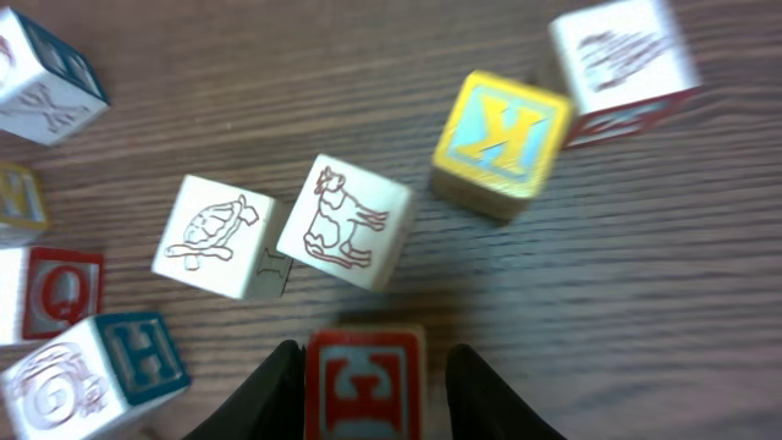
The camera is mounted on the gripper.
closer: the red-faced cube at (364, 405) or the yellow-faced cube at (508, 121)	the red-faced cube
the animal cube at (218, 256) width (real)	3.7 cm
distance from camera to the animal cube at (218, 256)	11.2 cm
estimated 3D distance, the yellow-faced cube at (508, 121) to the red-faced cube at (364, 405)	7.9 cm
